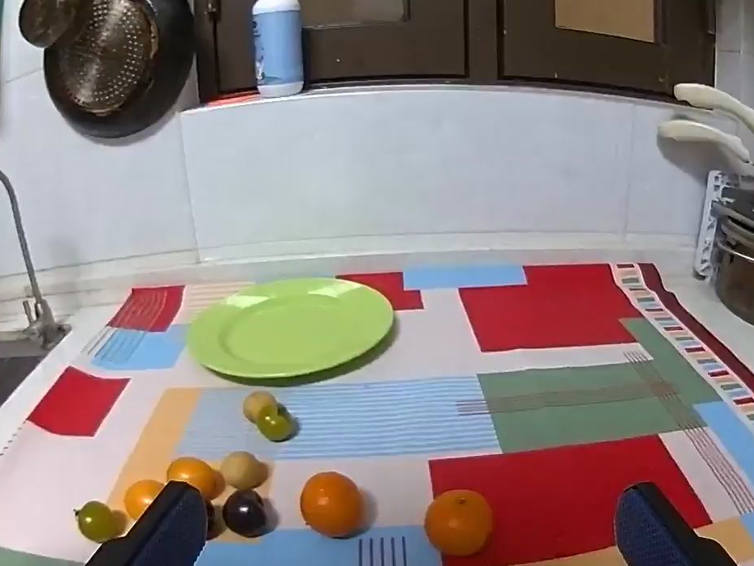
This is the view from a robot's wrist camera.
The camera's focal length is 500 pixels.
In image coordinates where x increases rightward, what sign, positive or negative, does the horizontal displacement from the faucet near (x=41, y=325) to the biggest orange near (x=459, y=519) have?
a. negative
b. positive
b
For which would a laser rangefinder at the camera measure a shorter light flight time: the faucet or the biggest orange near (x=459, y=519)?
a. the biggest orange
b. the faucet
a
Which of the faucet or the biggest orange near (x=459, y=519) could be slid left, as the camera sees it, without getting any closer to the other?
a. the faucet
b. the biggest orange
a
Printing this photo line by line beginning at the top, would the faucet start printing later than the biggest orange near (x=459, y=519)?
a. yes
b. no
b
